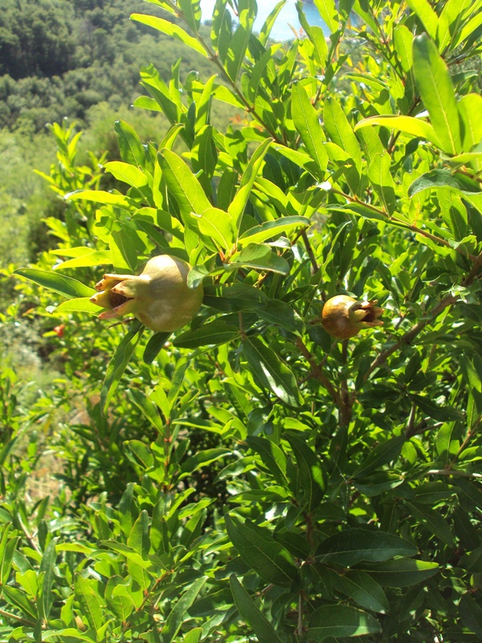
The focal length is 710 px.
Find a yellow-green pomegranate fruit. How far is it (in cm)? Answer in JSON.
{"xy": [152, 295], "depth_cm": 42.3}
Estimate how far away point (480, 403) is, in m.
0.56
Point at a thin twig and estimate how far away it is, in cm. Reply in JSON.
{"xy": [319, 373], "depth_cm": 56.1}
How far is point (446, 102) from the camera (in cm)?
37.2
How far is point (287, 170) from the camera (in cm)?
58.0
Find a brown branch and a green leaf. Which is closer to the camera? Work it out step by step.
Brown branch: at (410, 334), depth ≈ 57.0 cm
Green leaf: at (436, 93), depth ≈ 37.0 cm
Comparison: 37.0 < 57.0
Closer: green leaf
